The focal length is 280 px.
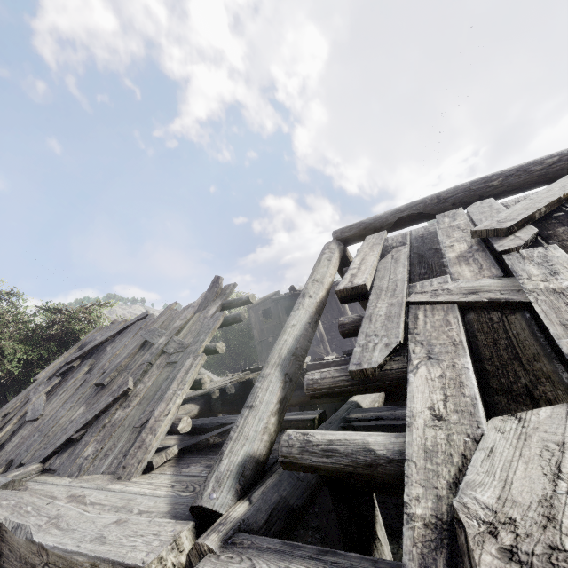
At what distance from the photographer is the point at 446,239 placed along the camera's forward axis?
11.9 feet

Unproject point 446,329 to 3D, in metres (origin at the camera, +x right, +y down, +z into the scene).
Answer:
(1.20, 0.34, 2.09)

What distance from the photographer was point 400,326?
233 centimetres

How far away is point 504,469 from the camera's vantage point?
1088mm

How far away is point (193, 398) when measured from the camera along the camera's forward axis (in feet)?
27.7

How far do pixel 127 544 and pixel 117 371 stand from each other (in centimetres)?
495

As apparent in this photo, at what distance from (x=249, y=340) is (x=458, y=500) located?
25697 millimetres

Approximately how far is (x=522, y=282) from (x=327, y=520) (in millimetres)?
8657

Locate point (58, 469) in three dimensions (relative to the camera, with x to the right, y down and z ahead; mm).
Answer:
(-3554, 2912, 4469)

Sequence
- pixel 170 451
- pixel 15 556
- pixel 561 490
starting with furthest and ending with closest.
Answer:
1. pixel 170 451
2. pixel 15 556
3. pixel 561 490

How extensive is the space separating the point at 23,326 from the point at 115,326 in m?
10.5

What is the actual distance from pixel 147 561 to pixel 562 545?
2.14 meters

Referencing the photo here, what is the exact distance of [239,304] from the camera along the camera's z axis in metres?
6.45

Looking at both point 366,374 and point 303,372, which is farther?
point 303,372

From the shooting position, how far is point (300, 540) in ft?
29.8

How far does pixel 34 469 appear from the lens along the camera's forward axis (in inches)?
184

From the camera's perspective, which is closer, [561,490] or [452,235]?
[561,490]

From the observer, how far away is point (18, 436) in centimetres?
615

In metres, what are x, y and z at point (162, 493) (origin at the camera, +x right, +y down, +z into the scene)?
(-1.24, 2.15, 2.91)

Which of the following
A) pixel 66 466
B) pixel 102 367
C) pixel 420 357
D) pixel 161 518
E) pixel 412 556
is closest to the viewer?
pixel 412 556

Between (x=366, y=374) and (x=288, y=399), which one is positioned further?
(x=288, y=399)

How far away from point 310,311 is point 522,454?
3001 mm

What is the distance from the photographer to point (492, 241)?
9.18 feet
